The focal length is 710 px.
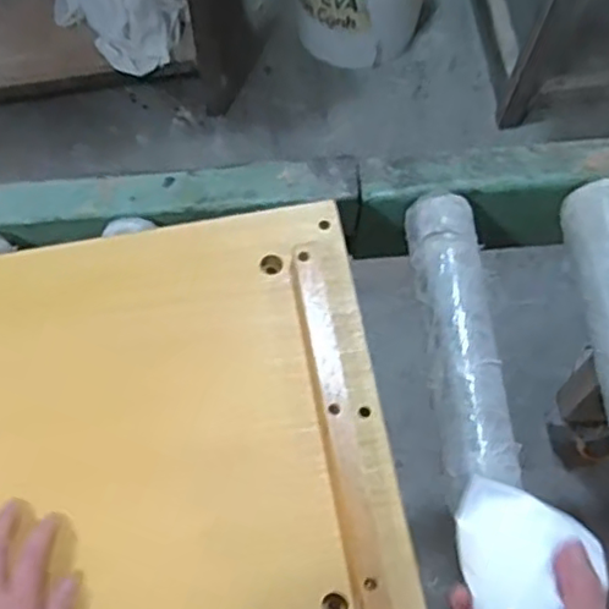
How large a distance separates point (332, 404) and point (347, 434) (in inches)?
1.10

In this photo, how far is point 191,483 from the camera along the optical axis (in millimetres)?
543

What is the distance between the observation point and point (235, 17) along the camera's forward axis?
70.96 inches

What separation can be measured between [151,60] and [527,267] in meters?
0.846

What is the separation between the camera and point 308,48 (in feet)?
5.510

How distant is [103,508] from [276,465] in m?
0.142

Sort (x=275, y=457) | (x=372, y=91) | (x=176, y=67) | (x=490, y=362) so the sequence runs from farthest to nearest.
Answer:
(x=372, y=91)
(x=176, y=67)
(x=490, y=362)
(x=275, y=457)

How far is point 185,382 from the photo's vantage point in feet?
1.927

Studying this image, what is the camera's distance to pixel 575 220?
0.714m

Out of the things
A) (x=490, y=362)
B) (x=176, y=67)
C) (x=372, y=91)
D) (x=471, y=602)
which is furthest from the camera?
(x=372, y=91)

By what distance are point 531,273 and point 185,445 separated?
1.081 m

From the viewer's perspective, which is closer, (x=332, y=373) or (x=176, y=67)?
(x=332, y=373)

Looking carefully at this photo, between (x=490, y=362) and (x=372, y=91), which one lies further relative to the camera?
(x=372, y=91)

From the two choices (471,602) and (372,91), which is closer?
(471,602)

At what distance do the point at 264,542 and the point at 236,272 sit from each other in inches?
9.31

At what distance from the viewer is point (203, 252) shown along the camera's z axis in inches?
25.44

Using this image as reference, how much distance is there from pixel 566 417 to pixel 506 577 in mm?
992

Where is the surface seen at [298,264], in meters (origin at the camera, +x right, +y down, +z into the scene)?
(-0.007, -0.026, 0.609)

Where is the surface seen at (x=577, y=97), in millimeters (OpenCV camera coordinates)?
(563, -406, 1695)

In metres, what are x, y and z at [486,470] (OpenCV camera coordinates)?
(0.145, 0.138, 0.579)

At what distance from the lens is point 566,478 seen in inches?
50.92

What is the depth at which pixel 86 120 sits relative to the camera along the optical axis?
1.723 meters

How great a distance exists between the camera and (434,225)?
68.7 centimetres
